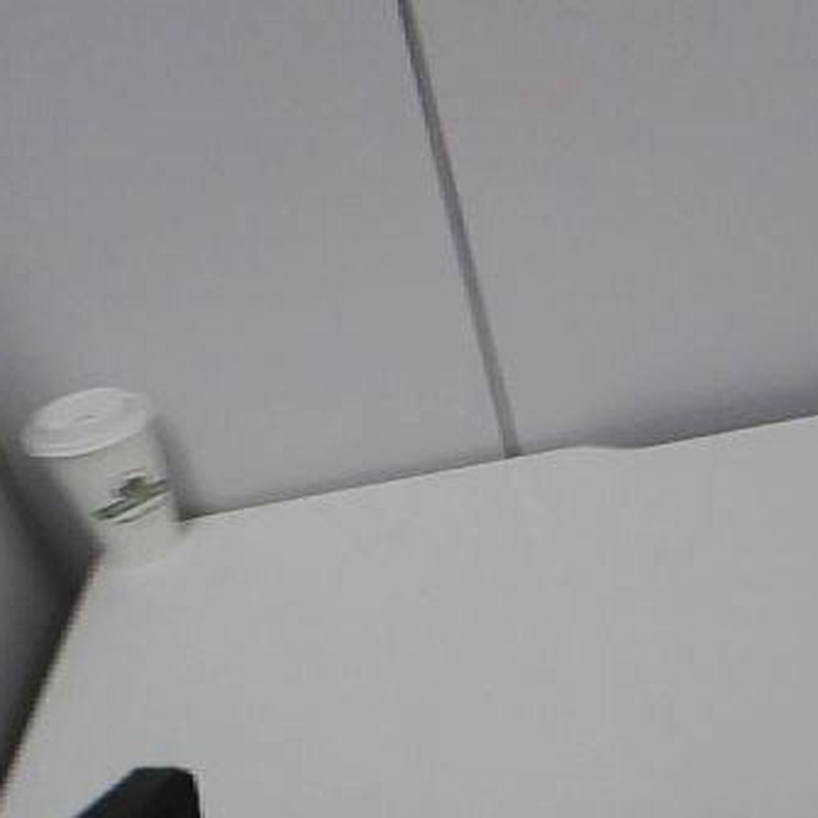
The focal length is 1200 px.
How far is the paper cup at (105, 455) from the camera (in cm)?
92.0
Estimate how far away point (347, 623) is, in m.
0.83
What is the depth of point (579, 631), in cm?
77.1
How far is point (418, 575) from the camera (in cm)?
86.3
